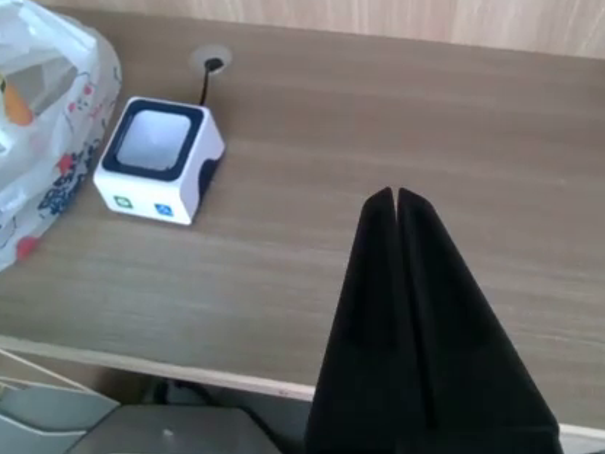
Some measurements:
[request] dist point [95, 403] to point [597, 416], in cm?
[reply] Best guess: 105 cm.
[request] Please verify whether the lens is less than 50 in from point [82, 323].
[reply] Yes.
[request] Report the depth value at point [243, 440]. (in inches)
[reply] Its depth is about 41 in.
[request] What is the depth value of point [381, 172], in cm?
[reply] Close to 53 cm.
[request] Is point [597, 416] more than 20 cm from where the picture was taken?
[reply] Yes.
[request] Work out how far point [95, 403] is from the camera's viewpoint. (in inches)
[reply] Looks like 44 in.
